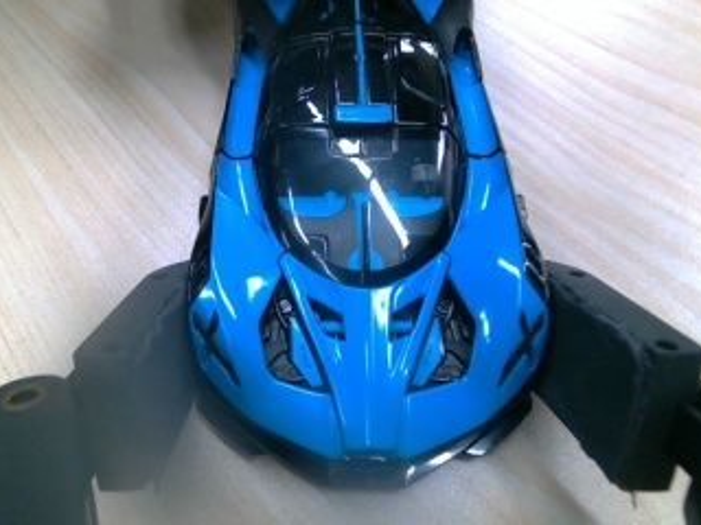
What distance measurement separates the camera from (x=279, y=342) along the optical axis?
73 mm

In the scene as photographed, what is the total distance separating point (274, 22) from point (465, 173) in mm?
50

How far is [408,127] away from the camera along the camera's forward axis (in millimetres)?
81

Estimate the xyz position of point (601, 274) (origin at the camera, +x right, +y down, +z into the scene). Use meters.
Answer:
(0.060, 0.003, 0.119)

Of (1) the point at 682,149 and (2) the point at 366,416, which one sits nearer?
(2) the point at 366,416

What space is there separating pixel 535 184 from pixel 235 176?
0.086 meters

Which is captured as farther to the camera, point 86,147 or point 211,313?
point 86,147

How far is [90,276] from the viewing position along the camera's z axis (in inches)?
4.44

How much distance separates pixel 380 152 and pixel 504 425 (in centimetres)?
4.8

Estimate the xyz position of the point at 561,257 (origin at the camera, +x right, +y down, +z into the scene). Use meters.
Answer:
(0.052, -0.001, 0.120)

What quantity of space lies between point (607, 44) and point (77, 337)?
183mm

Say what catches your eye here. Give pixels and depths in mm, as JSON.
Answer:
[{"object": "blue toy car", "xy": [364, 250], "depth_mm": 76}]

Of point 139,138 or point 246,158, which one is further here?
point 139,138

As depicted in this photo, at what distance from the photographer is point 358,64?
0.275 feet

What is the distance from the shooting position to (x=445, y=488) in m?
0.094

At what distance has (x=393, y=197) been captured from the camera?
0.255ft

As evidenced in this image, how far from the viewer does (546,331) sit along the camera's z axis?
79 mm

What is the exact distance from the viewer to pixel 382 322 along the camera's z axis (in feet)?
0.239
